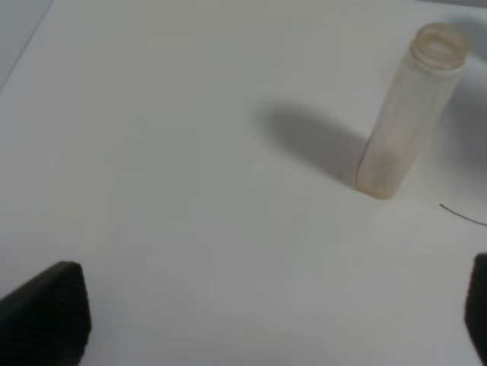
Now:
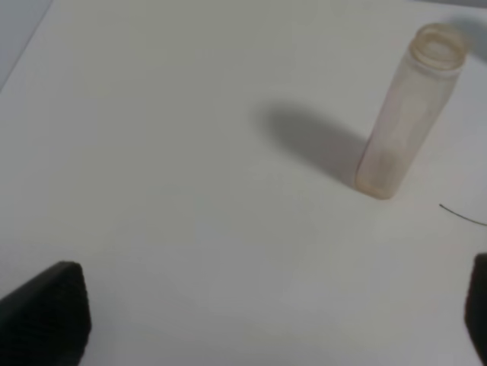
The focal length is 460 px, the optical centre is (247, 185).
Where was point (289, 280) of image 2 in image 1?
[289, 280]
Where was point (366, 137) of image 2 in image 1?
[366, 138]
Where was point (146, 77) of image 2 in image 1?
[146, 77]
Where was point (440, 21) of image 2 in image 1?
[440, 21]
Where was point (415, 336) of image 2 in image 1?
[416, 336]
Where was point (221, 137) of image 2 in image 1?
[220, 137]
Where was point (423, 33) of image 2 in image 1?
[423, 33]
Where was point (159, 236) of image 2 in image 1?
[159, 237]
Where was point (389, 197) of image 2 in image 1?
[389, 197]
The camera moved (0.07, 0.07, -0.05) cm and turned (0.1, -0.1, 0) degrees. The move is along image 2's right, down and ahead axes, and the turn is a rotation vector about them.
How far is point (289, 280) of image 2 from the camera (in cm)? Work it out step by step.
Match in image 1: (289, 280)
Lens distortion: small
With the camera's turn undone = (289, 280) rotated by (-0.1, 0.1, 0) degrees = (290, 281)
Disparity in x = 290 − 289 = 1 px, too small to triangulate
Depth by eye ≈ 38.1 cm
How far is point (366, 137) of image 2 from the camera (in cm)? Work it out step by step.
Match in image 1: (366, 138)
Lens distortion: small
With the camera's turn undone = (366, 138) rotated by (-0.1, 0.1, 0) degrees = (367, 139)
Disparity in y = 139 − 137 = 2 px, too small to triangulate
Depth by eye ≈ 45.4 cm
